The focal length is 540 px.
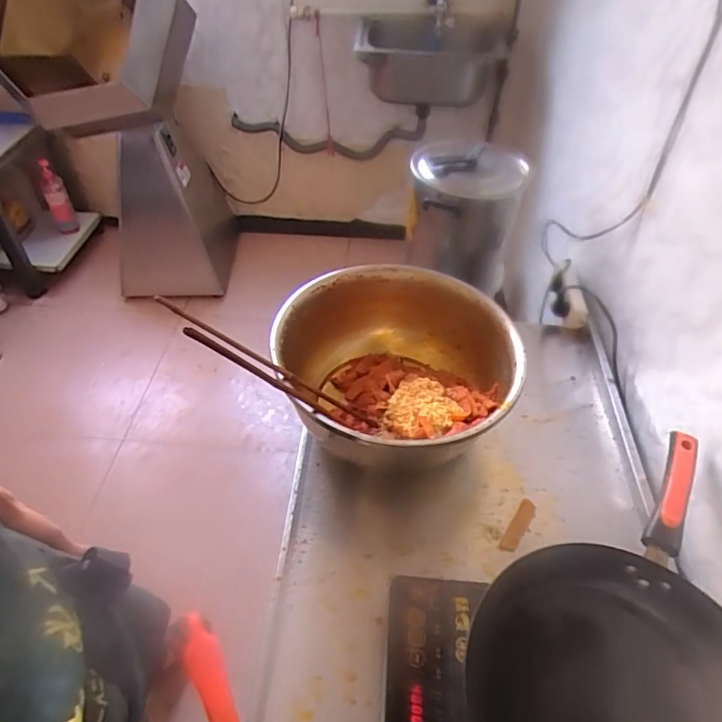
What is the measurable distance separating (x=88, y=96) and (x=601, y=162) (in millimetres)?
1386

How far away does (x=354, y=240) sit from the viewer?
7.985 feet

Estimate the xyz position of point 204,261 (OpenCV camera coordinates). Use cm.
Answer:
(-66.8, -42.4, 228.0)

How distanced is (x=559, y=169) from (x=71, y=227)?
1.923 metres

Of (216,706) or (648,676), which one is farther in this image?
(648,676)

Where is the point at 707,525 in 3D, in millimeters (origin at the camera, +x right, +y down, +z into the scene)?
(451, 214, 698)

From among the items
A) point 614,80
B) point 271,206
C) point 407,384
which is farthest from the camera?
point 271,206

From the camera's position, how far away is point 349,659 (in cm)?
66.6

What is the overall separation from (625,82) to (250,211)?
173.8cm

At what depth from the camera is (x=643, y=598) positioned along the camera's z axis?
2.042 ft

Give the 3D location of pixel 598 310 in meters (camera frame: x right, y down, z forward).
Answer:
(0.466, -0.099, 1.048)

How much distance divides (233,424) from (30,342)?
2.822 feet

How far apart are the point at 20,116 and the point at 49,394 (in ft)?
3.404

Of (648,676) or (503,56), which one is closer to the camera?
(648,676)

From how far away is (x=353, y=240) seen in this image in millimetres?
2431

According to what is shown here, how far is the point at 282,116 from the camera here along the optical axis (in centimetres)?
213.2

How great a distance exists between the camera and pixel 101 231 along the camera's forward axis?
90.90 inches

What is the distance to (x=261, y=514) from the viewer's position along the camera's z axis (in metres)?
1.449

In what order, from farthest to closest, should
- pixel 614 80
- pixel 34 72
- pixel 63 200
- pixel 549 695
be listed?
pixel 63 200 > pixel 34 72 > pixel 614 80 > pixel 549 695

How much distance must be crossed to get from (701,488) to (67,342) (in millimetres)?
2063

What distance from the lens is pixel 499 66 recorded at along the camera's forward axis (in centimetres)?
174.3

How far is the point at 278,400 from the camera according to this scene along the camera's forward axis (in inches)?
69.00

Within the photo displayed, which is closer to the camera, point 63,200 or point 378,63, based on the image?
point 378,63
